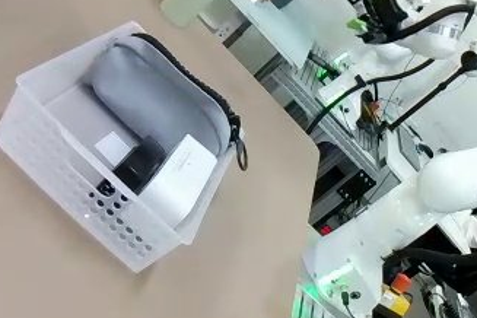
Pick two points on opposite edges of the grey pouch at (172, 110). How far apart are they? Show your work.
Real size ≈ 8.8 cm
Endpoints: (151, 136), (199, 81)
Size in the image = √((199 − 151)² + (136 − 81)²) = 73 px
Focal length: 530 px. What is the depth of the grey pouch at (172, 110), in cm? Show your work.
Distance from the camera = focal length × real size / size in the image = 530 × 8.8 / 73 = 63.9 cm
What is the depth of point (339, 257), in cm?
105.8
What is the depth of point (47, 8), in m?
0.636
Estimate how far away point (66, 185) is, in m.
0.449
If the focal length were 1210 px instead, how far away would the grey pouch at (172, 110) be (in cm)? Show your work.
Distance from the camera = focal length × real size / size in the image = 1210 × 8.8 / 73 = 145.9 cm
